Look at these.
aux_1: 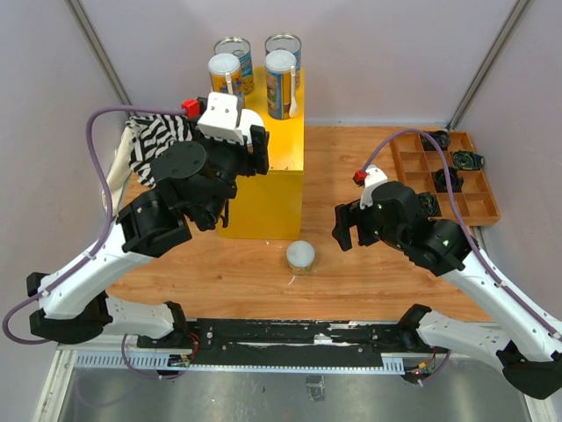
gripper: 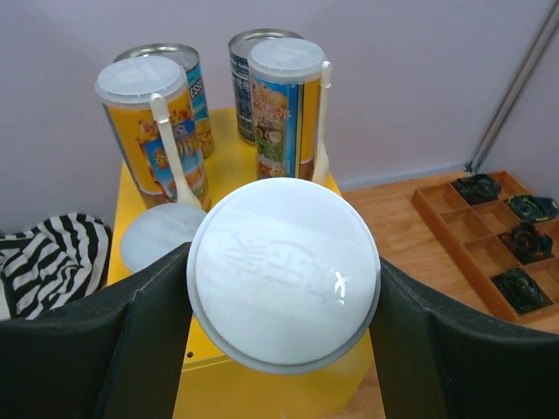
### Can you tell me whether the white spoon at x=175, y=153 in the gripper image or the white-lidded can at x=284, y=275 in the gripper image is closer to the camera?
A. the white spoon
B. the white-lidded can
B

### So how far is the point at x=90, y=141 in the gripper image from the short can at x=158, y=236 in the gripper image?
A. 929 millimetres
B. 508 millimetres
B

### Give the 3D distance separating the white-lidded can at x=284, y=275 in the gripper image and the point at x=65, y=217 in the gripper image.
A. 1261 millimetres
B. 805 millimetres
B

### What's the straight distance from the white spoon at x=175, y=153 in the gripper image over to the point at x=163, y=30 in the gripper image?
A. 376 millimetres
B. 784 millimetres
A

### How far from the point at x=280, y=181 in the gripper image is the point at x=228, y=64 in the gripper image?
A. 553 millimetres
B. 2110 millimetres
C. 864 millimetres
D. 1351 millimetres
A

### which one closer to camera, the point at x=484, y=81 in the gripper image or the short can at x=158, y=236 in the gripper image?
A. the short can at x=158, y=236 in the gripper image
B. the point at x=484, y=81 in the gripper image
A

